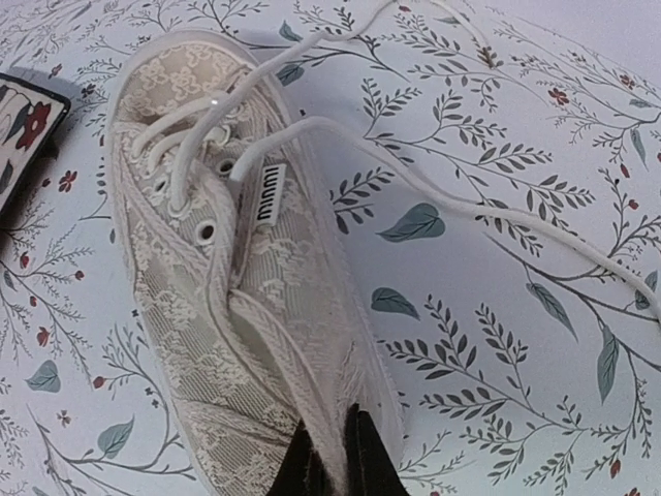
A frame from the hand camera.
What's the depth of pixel (623, 266) in this frame (centimetres)? Reply in plain English.
Answer: The distance between the lens and pixel (623, 266) is 15.3 cm.
quick check: pixel (242, 271) or pixel (396, 40) closer to cam? Reply in plain English.
Answer: When pixel (242, 271) and pixel (396, 40) are compared by distance to the camera, the closer is pixel (242, 271).
In three-dimensional space, how far apart are pixel (623, 266) and pixel (345, 166) (centimetres)? Reply in plain English.
Answer: The distance separating pixel (623, 266) and pixel (345, 166) is roughly 16.8 cm.
closer one? pixel (250, 437) / pixel (345, 166)
Reply in plain English.
Answer: Of the two, pixel (250, 437) and pixel (345, 166), the one nearest the camera is pixel (250, 437).
